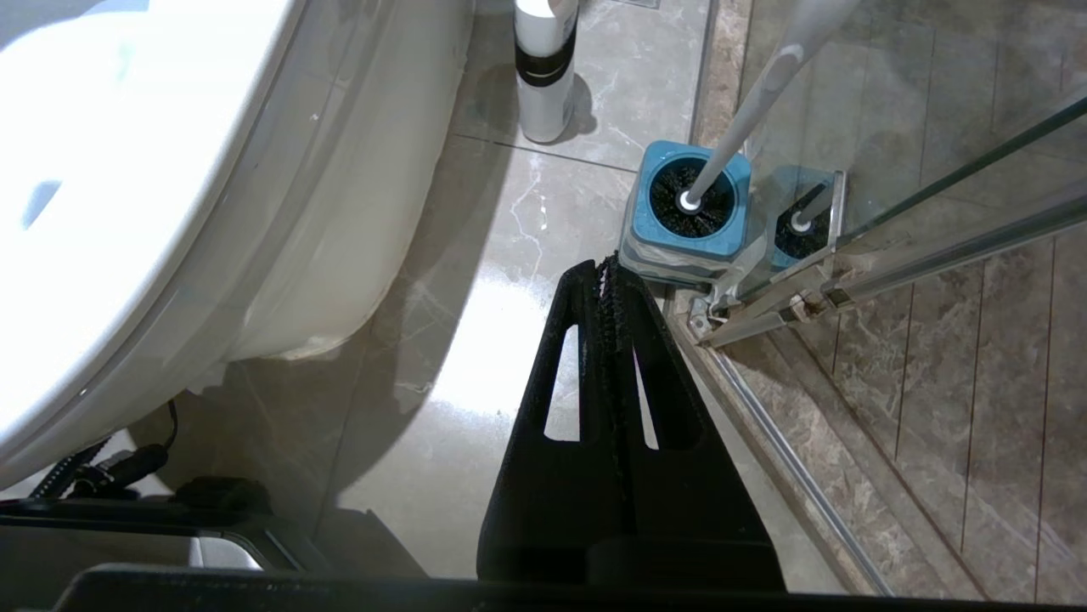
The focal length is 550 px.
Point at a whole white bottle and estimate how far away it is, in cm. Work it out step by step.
Pixel: (537, 94)
Endpoints: (517, 71), (573, 71)
Apparent size = 573 − 517 = 56 px
Physical size ≈ 5.6 cm
Depth = focal length × physical size ÷ apparent size = 550 × 5.6 ÷ 56 = 55.0 cm
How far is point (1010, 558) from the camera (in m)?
0.564
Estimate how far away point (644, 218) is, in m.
0.483
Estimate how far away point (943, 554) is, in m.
0.559
